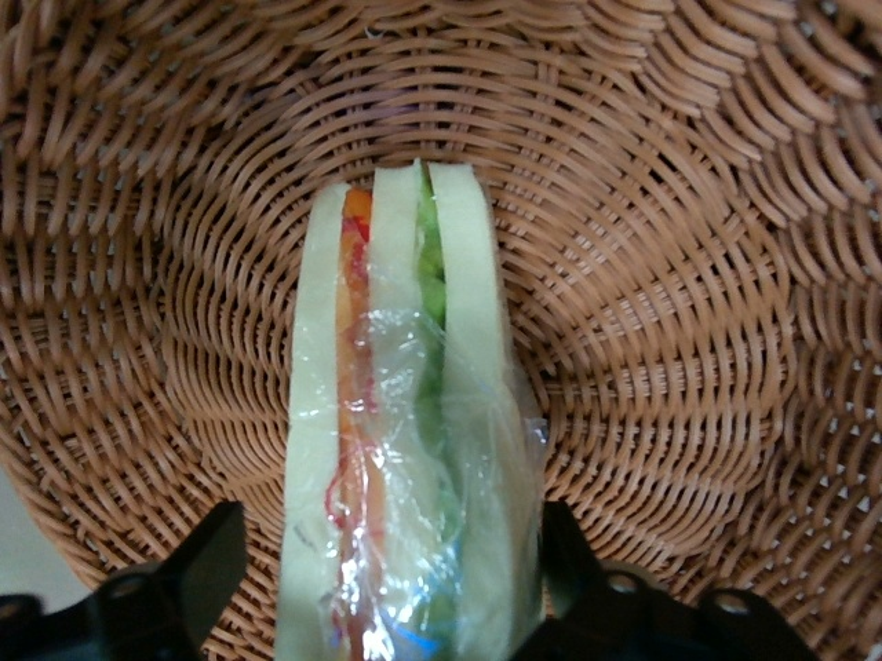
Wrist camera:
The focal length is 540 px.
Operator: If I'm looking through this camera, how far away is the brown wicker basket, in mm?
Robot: 143mm.
